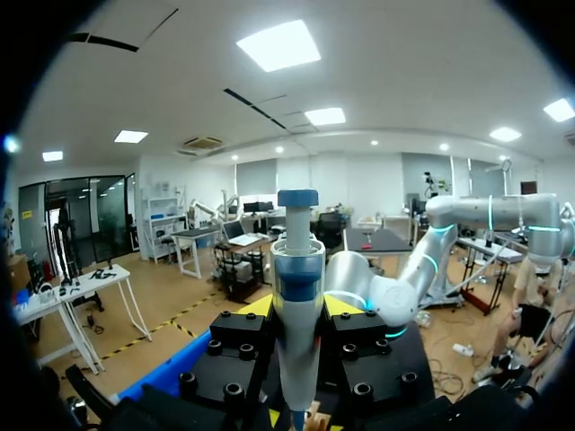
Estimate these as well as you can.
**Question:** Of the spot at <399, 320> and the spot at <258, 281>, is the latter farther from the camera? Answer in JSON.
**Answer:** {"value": true}

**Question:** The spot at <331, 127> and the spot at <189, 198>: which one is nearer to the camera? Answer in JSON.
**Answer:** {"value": "spot at <331, 127>"}

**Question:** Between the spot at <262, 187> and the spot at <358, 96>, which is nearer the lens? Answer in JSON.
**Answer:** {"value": "spot at <358, 96>"}

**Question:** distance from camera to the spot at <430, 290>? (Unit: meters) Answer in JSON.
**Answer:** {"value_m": 1.89}

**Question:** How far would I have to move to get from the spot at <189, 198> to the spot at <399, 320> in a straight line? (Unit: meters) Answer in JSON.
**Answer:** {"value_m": 5.47}

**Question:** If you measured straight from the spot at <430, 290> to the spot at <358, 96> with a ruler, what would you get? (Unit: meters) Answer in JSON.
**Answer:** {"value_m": 2.72}

